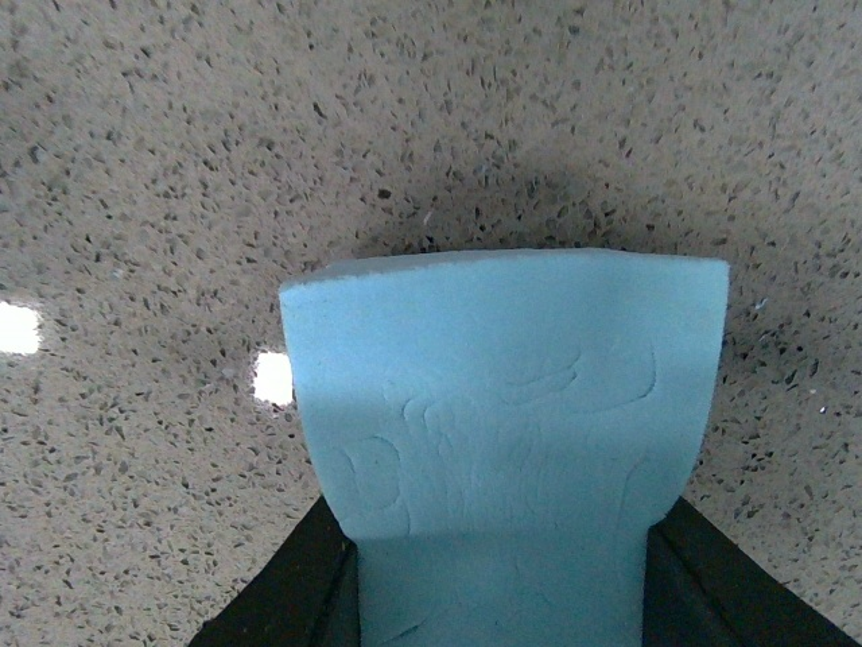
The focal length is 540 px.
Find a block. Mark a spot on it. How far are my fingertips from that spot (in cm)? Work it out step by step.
Where the fingertips would meet: at (473, 450), depth ≈ 10.0 cm
Block: at (505, 406), depth ≈ 7.1 cm
Forward = object depth - fingertip depth = 7.1 - 10.0 = -2.9 cm
Right of the fingertips ≈ 0.2 cm
Down from the fingertips ≈ -1.2 cm
Total distance = √(forward² + right² + down²) = √((-2.9)² + 0.2² + (-1.2)²) = 3.1 cm
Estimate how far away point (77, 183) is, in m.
0.132
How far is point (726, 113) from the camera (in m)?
0.123
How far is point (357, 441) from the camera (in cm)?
7.2
